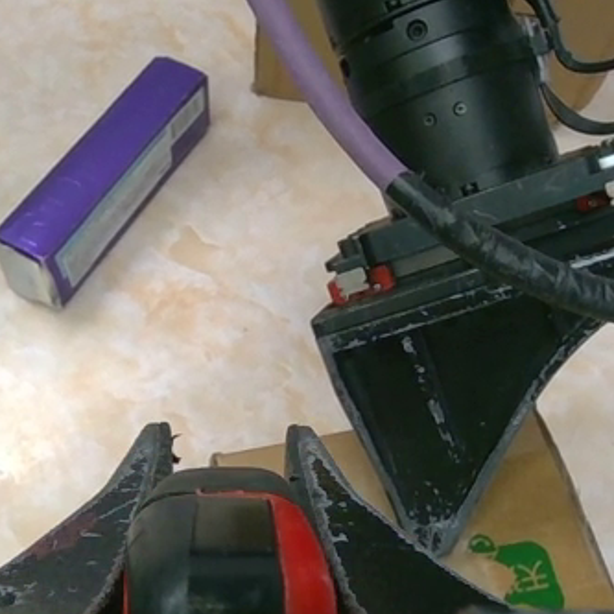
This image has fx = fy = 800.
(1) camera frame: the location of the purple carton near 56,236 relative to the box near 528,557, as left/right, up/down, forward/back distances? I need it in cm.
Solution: left: 20.1 / up: 12.5 / forward: 21.7
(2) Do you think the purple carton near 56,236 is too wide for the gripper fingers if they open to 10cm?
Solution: no
